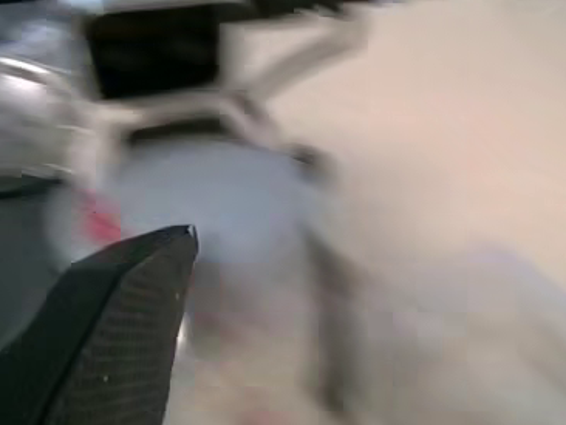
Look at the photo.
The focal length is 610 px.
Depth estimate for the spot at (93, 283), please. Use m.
0.075 m
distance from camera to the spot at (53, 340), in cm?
6.6 cm
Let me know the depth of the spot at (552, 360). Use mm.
277 mm
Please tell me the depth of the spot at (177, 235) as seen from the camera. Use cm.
9.8 cm
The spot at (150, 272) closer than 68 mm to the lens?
no
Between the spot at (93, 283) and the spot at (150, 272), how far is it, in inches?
0.4 in
